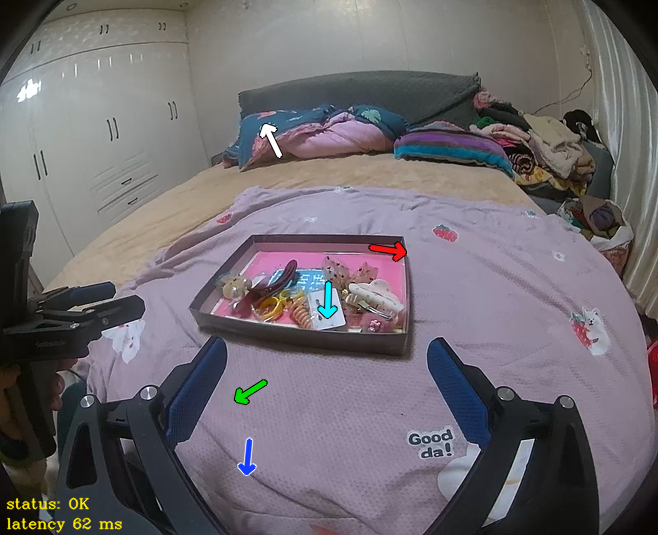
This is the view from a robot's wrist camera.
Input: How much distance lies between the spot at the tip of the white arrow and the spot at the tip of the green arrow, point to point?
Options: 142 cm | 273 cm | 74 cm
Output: 142 cm
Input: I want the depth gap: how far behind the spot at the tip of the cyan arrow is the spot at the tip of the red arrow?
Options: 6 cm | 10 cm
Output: 10 cm
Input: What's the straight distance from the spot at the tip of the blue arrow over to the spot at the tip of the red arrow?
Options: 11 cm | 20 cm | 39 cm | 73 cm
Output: 39 cm
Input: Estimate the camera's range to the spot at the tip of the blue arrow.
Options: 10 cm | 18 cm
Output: 18 cm
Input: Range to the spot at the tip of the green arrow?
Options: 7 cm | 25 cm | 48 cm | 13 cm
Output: 25 cm
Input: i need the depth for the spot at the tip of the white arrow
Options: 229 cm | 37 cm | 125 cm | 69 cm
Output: 125 cm
